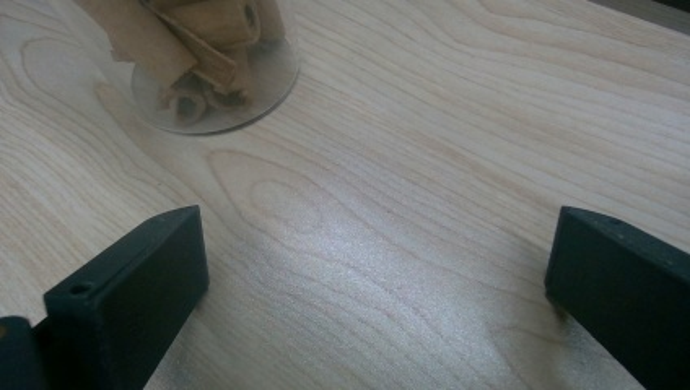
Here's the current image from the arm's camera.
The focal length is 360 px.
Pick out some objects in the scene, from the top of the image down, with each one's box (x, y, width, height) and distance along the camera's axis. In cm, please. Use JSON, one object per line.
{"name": "brown cinnamon stick", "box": [75, 0, 122, 88], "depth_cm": 8.8}
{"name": "clear plastic cup", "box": [50, 0, 248, 133], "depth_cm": 9.7}
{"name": "brown cinnamon stick", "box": [151, 8, 85, 86], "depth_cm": 10.2}
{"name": "brown cinnamon stick", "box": [111, 41, 22, 21], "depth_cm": 9.2}
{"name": "brown cinnamon stick", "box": [159, 76, 48, 51], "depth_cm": 10.6}

